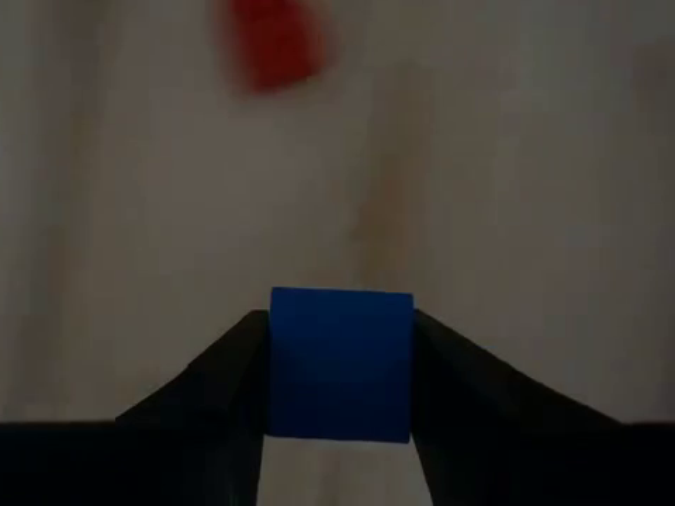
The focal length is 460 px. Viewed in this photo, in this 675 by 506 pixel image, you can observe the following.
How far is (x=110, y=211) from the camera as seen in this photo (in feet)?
0.586

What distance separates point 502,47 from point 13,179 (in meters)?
0.203

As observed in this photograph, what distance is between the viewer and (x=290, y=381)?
9.1 cm

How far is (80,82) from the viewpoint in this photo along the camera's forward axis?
17.6cm

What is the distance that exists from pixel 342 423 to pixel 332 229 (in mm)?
100

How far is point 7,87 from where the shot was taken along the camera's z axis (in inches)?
6.92

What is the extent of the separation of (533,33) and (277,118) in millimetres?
103

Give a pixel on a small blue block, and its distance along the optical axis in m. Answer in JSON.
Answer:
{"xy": [341, 361], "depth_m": 0.092}

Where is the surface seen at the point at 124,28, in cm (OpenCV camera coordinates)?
(-8.6, -9.1, 17.6)

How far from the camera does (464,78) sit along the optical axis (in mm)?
180

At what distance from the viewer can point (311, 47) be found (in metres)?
0.163

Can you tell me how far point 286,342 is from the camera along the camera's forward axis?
0.092m

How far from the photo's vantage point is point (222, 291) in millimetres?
181

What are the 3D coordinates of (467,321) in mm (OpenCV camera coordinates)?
(50, 27, 183)

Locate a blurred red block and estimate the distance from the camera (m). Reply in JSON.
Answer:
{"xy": [273, 40], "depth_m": 0.158}

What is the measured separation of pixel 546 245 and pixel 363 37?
4.22 inches
